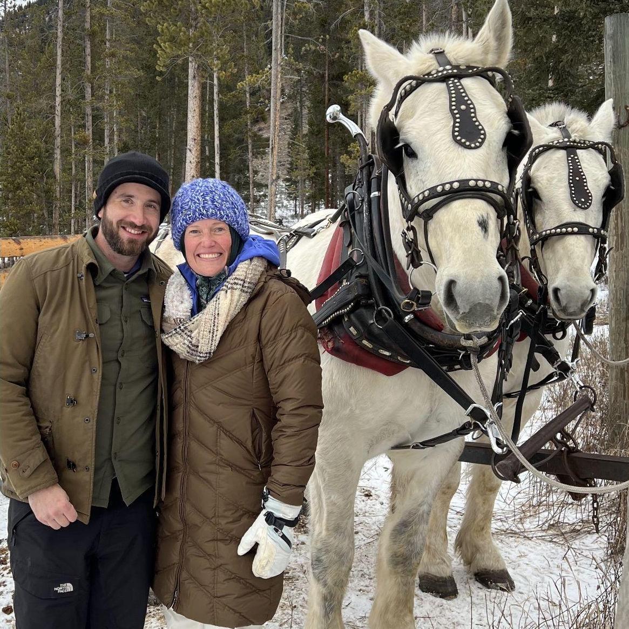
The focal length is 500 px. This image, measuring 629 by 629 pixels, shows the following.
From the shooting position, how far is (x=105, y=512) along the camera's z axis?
68.4 inches

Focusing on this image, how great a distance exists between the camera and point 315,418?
165 cm

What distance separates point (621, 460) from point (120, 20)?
24039 millimetres

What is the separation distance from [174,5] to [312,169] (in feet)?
30.8

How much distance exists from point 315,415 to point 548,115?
8.19ft

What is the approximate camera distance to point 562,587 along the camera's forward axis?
2.82 metres

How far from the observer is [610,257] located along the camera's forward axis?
380 centimetres

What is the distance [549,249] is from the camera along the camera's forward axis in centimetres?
241

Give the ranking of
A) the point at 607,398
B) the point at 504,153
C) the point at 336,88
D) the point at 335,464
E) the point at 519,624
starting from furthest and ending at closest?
the point at 336,88 → the point at 607,398 → the point at 519,624 → the point at 335,464 → the point at 504,153

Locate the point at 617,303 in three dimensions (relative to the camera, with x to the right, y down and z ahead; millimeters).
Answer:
(2292, -82, 3797)

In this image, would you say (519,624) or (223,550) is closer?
(223,550)

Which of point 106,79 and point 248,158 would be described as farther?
point 248,158

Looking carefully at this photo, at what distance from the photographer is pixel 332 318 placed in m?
2.02

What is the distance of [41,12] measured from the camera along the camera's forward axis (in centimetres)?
2595

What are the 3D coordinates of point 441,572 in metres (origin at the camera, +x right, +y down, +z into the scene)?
(0.78, 1.58, 3.09)

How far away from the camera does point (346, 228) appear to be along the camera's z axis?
2.27 metres

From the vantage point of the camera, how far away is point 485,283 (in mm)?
1329

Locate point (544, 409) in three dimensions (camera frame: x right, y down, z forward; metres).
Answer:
(2.73, 1.13, 5.96)

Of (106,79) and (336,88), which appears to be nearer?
(106,79)

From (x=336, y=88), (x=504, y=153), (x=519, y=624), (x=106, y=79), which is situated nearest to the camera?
(x=504, y=153)

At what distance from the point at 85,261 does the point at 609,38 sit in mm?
3904

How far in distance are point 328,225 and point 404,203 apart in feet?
4.52

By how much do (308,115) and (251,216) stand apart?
81.3 ft
